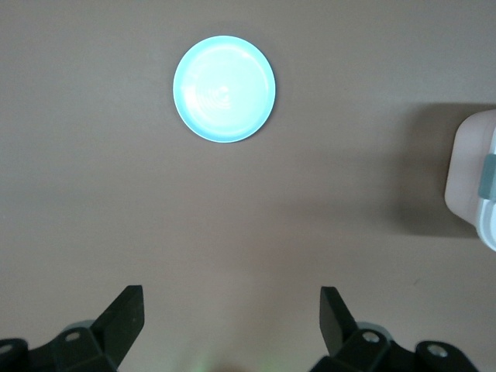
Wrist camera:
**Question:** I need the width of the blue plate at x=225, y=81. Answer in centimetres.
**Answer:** Just about 18.5 centimetres.

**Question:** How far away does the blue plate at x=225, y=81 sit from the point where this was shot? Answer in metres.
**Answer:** 0.547 metres from the camera.

